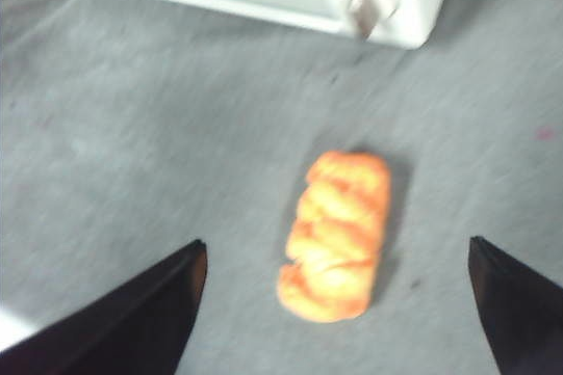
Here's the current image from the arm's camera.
<question>How far apart are the jaw tips and the bread? (in centimeters)</question>
<answer>16.4 centimetres</answer>
